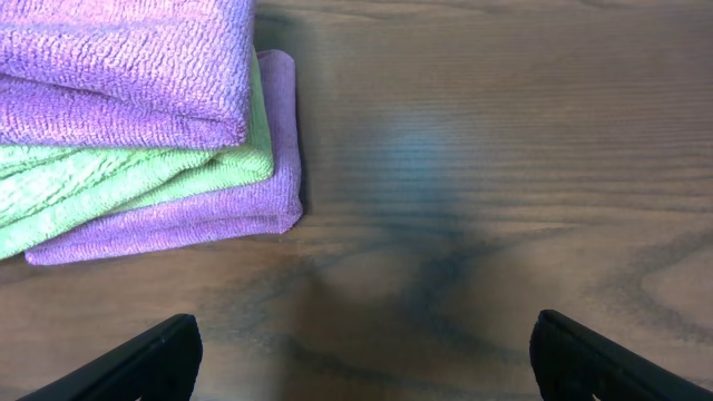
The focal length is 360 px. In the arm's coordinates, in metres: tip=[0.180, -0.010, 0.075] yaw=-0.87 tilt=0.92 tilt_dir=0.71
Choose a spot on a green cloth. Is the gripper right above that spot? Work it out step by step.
Green cloth: at (68, 185)
Spot straight below the gripper: (357, 353)
Error right in the image ≈ -0.124 m
Error up in the image ≈ 0.061 m
Image right, in the arm's axes = (cos(yaw), sin(yaw)) = (cos(-0.87), sin(-0.87)) = (0.645, -0.764)
Image up, in the arm's axes = (-sin(yaw), cos(yaw)) = (0.764, 0.645)
Move = error right × image right + error up × image up = -0.124 × (0.645, -0.764) + 0.061 × (0.764, 0.645) = (-0.033, 0.134) m
New position = tip + move = (0.180, -0.010) + (-0.033, 0.134) = (0.147, 0.124) m
Distance to move = √((-0.033)² + 0.134²) = 0.138 m
Lined up (within 0.02 m)? 0.138 ≥ 0.02, so no
